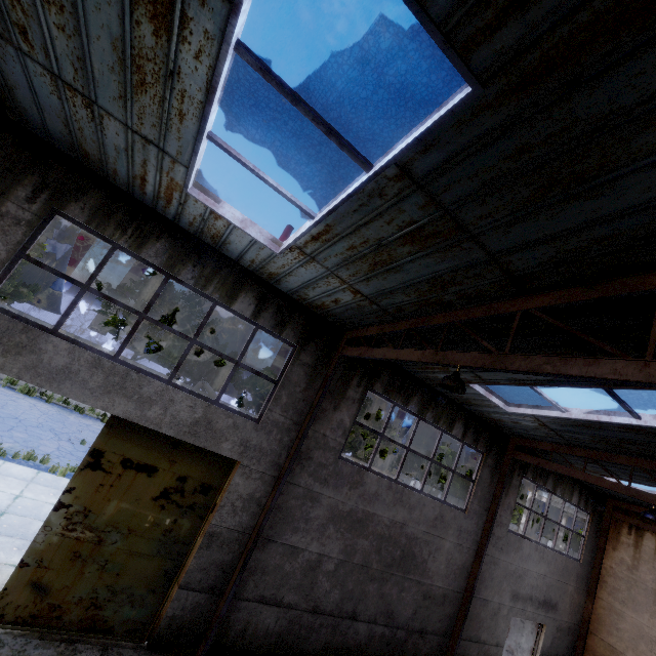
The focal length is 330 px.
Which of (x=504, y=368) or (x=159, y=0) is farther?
(x=504, y=368)

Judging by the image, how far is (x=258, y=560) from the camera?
768 centimetres

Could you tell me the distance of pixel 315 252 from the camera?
19.6ft

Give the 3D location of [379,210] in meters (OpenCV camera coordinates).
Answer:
(0.70, -1.58, 4.42)

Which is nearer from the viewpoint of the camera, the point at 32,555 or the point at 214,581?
the point at 32,555

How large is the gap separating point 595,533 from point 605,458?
8272 millimetres

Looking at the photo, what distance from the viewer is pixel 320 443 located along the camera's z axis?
8.49 meters

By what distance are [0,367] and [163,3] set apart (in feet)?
20.2

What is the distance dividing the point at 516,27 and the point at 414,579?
12296 mm

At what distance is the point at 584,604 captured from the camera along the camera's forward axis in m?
14.1

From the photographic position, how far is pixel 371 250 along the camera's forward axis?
5277mm

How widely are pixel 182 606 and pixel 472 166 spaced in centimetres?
948

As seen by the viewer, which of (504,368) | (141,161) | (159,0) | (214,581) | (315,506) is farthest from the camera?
(315,506)

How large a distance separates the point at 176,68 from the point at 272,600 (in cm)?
1026

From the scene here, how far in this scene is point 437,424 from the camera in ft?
34.1

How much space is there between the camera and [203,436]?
7195 mm

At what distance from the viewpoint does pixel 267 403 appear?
7.93 meters

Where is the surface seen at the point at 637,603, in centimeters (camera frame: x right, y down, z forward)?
(1234, 1099, 1310)

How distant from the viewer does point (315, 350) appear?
8.49 metres

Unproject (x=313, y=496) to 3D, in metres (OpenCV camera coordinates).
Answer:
(-0.38, 4.30, 8.36)

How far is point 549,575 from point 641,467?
726 centimetres

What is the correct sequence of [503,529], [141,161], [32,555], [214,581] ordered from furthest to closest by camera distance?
[503,529] > [214,581] > [32,555] > [141,161]

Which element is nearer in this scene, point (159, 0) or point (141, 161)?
point (159, 0)
